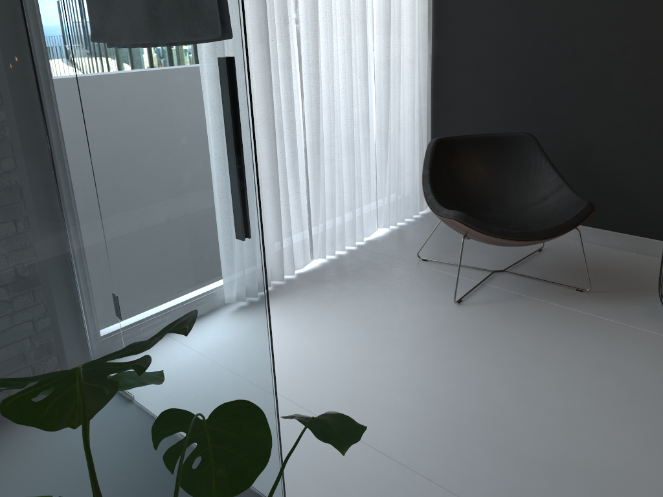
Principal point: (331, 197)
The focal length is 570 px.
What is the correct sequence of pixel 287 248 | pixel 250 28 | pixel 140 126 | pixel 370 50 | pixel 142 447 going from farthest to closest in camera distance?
pixel 370 50 → pixel 287 248 → pixel 250 28 → pixel 142 447 → pixel 140 126

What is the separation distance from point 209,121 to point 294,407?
4.18ft

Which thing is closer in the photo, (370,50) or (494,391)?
(494,391)

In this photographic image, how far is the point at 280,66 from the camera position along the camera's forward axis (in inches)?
112

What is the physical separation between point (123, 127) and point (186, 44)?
0.21m

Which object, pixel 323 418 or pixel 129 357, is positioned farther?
pixel 129 357

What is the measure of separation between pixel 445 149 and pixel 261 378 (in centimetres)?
202

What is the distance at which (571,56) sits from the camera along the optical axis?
3.21 meters

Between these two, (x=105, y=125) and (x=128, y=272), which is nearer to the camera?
(x=105, y=125)

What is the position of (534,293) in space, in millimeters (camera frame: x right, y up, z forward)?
(1005, -476, 2832)

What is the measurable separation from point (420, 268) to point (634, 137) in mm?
1358

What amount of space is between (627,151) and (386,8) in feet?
5.12

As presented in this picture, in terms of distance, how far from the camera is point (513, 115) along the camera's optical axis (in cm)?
353

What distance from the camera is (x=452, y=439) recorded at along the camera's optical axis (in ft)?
6.19

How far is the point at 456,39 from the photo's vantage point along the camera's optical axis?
12.0ft

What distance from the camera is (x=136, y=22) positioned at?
1057 mm

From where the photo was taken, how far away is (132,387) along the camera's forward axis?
2.77ft

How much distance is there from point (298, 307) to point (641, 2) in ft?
7.62

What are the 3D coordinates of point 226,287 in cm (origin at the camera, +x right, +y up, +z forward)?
(-24, -21, 133)

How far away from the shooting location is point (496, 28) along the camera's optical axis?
3.46 metres

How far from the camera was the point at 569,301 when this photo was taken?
8.99 feet

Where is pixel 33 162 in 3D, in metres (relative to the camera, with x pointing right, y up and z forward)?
(-0.50, 0.06, 0.96)

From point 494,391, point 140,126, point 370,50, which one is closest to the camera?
point 140,126
